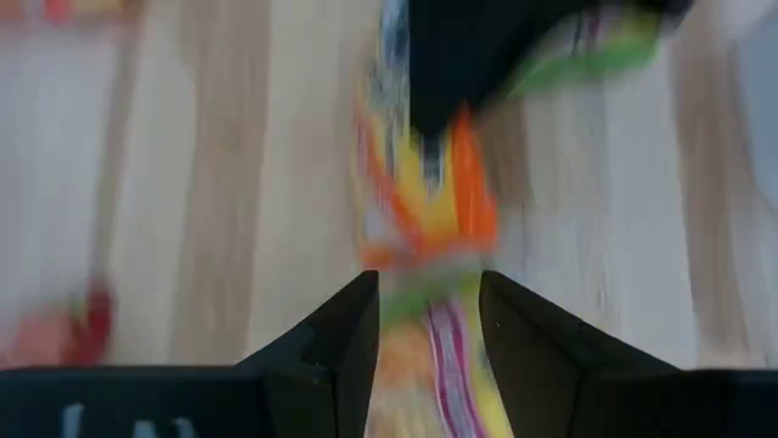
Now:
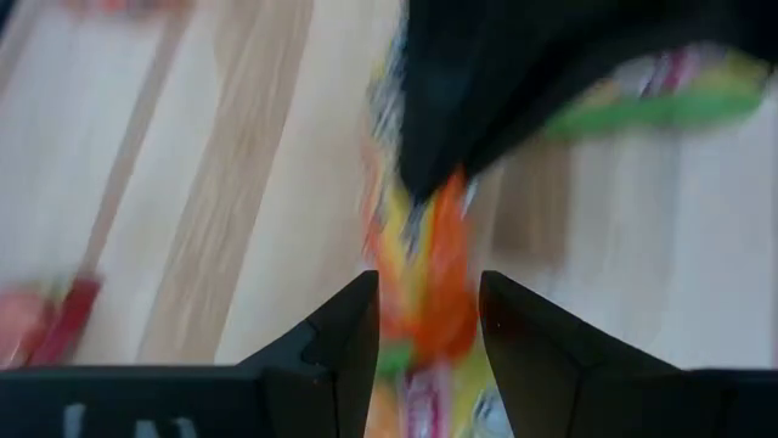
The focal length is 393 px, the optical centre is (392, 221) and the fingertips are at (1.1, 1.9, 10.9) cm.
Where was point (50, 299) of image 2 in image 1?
[73, 319]
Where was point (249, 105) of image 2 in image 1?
[228, 103]
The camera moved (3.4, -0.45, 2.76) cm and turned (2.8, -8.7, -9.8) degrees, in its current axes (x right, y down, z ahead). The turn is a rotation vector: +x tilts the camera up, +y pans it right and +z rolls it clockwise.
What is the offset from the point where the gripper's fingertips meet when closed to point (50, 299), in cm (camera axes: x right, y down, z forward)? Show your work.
In image 1: (73, 319)
Lens distortion: small
Corrected for the turn = (73, 319) rotated by (-2.8, 8.7, 9.8) degrees = (147, 282)
Shift in x = 147 − 50 = 97 px
Pixels from centre = 147 − 392 = -245 px
Depth = (focal length × move right − pixels from centre × move ahead) ÷ shift = (393 × 3.4 − (-245) × 2.76) ÷ 97 = (1336.2 − (-676.2)) ÷ 97 = 2012.4 ÷ 97 = 20.7 cm
Right of the camera ≈ -18.3 cm
Down from the camera ≈ 4.2 cm
Offset = (right, down, depth) − fingertips = (-18.3, 4.2, 20.7) − (1.1, 1.9, 10.9) = (-19.4, 2.3, 9.8) cm
If I closed now, would that point be between the fingertips? no
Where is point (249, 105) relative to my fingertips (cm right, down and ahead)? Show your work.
In image 1: (228, 103)
Lens distortion: small
Corrected for the turn = (228, 103) rotated by (-2.8, 8.7, 9.8) degrees = (315, 109)
Shift in x = 315 − 249 = 66 px
Pixels from centre = 315 − 392 = -77 px
Depth = (focal length × move right − pixels from centre × move ahead) ÷ shift = (393 × 3.4 − (-77) × 2.76) ÷ 66 = (1336.2 − (-212.52)) ÷ 66 = 1548.72 ÷ 66 = 23.5 cm
Right of the camera = (x − centre x) × depth ÷ focal length = (249 − 392) × 23.5 ÷ 393 = -8.6 cm
Down from the camera = (y − centre y) × depth ÷ focal length = (105 − 221) × 23.5 ÷ 393 = -6.9 cm
Offset = (right, down, depth) − fingertips = (-8.6, -6.9, 23.5) − (1.1, 1.9, 10.9) = (-9.7, -8.8, 12.6) cm
If I closed now, would that point be between the fingertips? no
